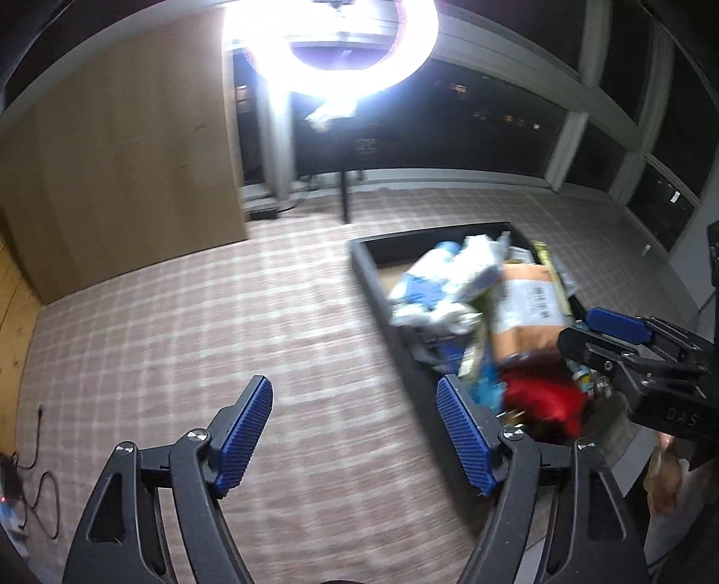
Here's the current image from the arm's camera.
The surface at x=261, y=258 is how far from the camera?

416 mm

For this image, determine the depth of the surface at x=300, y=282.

387 mm

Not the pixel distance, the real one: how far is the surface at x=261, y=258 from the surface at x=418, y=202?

336 mm

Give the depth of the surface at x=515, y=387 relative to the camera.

232 mm

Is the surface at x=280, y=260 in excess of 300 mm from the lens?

yep

